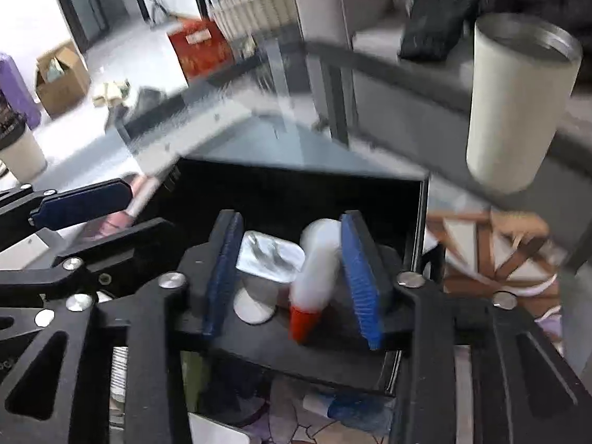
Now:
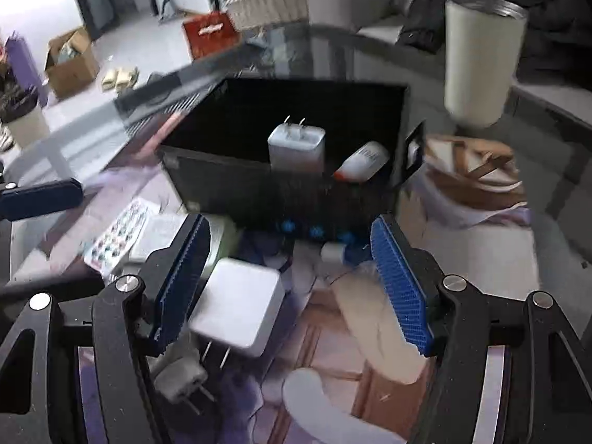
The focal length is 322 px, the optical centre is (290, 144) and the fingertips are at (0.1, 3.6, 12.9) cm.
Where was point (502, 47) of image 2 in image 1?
[546, 102]
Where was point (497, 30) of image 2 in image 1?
[542, 80]
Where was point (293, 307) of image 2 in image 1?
out of view
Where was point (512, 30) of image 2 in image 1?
[565, 79]
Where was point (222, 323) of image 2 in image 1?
out of view
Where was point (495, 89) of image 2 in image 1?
[533, 150]
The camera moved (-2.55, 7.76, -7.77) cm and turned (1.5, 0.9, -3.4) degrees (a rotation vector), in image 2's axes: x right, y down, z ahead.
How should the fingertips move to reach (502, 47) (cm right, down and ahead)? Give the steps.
Match in image 1: (546, 102)
Lens distortion: too large to triangulate
Depth ≈ 24.1 cm
Right of the camera ≈ 19.6 cm
Down from the camera ≈ -9.0 cm
From the fingertips = (right, down, depth) − fingertips = (19.6, -9.0, 24.1) − (0.1, 3.6, 12.9) = (19.5, -12.6, 11.2) cm
Between the fingers? no
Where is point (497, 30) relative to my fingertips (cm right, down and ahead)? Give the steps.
Match in image 1: (542, 80)
Lens distortion: too large to triangulate
Depth ≈ 23.2 cm
Right of the camera ≈ 18.6 cm
Down from the camera ≈ -10.3 cm
From the fingertips = (right, down, depth) − fingertips = (18.6, -10.3, 23.2) − (0.1, 3.6, 12.9) = (18.5, -13.9, 10.3) cm
Between the fingers? no
